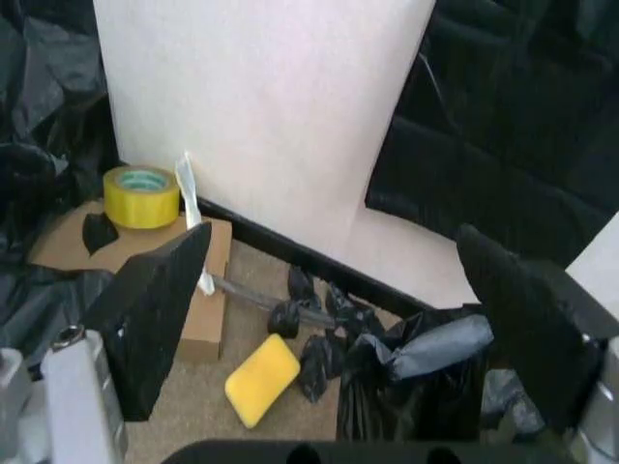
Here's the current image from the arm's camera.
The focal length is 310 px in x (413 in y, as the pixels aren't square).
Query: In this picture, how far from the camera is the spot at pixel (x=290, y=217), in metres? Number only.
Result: 0.601
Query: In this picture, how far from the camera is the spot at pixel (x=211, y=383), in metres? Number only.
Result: 0.508
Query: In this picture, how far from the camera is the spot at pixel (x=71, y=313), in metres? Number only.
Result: 0.430
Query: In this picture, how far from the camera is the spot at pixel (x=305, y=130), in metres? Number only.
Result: 0.496
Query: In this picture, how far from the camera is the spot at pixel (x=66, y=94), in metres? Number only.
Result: 0.471
